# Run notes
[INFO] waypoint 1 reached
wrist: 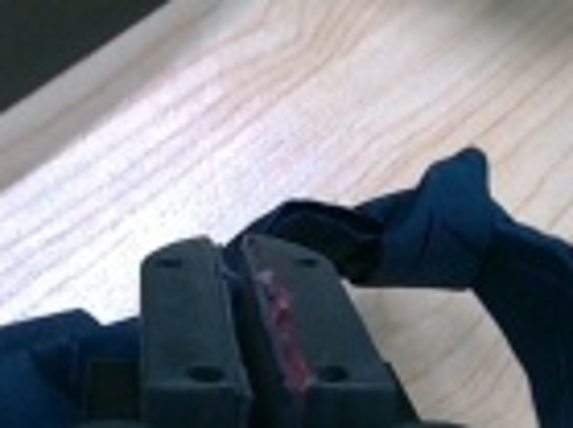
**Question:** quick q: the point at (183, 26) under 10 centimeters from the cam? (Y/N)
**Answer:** N

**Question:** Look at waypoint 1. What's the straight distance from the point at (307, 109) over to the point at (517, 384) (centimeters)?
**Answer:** Close to 7 centimeters.

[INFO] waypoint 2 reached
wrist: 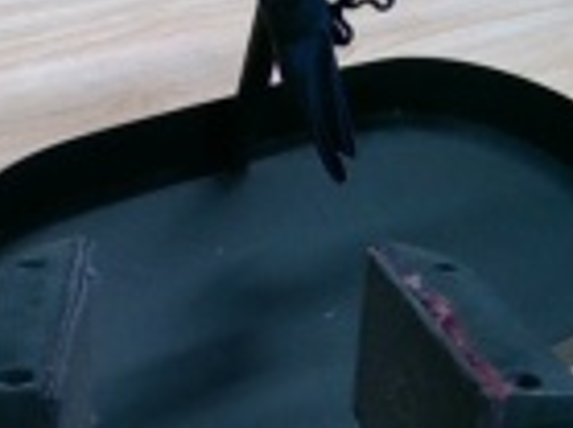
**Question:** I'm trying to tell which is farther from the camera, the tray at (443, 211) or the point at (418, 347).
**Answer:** It would be the tray at (443, 211).

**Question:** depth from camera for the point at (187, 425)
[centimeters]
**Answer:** Looks like 28 centimeters.

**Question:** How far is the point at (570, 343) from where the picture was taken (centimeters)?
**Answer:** Roughly 31 centimeters.

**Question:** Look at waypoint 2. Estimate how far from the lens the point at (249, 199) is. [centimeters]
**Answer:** Roughly 37 centimeters from the viewpoint.

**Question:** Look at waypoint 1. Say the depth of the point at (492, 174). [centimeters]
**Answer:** The point at (492, 174) sits about 19 centimeters away.

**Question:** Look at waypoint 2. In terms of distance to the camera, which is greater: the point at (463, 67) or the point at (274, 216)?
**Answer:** The point at (463, 67) is the farther one.

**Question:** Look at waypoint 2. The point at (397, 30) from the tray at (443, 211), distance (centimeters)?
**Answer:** 15 centimeters

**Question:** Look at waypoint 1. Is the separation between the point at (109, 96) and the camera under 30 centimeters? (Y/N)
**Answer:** Y

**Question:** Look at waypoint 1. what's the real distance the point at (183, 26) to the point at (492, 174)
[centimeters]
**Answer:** My estimate is 7 centimeters.

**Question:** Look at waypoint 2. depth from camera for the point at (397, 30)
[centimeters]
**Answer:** Roughly 51 centimeters from the viewpoint.

